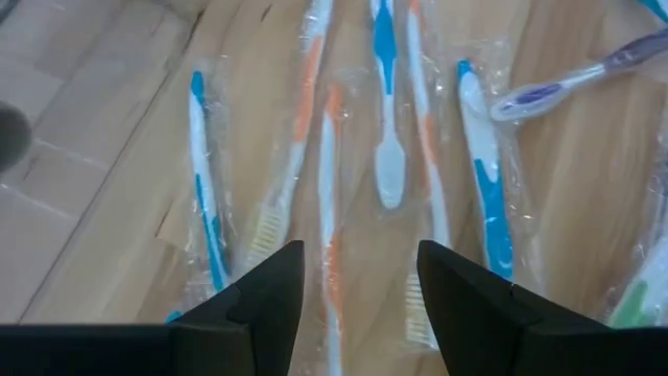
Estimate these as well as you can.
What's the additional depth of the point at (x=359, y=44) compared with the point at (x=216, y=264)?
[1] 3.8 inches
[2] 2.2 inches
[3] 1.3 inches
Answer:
3
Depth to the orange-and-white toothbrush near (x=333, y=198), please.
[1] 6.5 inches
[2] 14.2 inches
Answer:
1
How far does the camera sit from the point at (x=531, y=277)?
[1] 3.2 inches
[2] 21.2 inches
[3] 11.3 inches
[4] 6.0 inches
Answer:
4
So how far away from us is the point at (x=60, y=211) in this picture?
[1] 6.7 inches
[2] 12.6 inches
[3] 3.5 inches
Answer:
1
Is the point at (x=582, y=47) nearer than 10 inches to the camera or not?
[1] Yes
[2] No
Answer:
1
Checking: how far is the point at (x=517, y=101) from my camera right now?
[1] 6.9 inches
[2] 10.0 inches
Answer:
1
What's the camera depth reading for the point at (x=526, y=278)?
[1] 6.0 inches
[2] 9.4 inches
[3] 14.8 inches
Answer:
1
